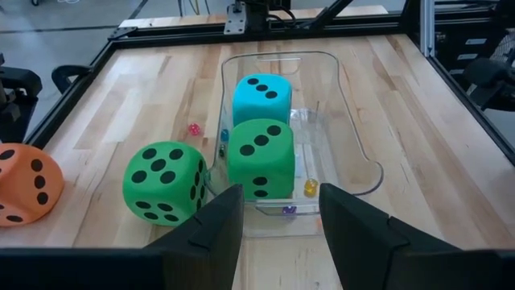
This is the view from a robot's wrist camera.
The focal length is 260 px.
Operator: How far the fingers are from the orange die at (x=30, y=174)?
Robot: 363 millimeters
Operator: How far ahead of the fingertips, in the direction they point, is the teal die at (x=261, y=100)?
Robot: 260 millimeters
